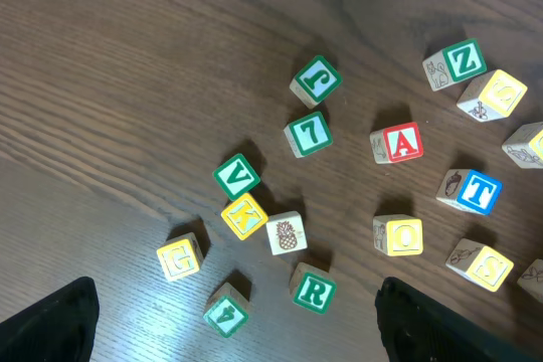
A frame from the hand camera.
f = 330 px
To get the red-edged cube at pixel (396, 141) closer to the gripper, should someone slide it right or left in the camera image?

Left.

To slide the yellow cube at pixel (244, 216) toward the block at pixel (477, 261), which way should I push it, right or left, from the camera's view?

Right.

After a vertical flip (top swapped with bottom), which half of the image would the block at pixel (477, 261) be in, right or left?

Right.

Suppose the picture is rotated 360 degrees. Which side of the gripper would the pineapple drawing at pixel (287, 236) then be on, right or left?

Right.

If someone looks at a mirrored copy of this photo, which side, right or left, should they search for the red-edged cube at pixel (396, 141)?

Left.

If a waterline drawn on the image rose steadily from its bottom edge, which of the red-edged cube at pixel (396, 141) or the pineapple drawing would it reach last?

The red-edged cube.

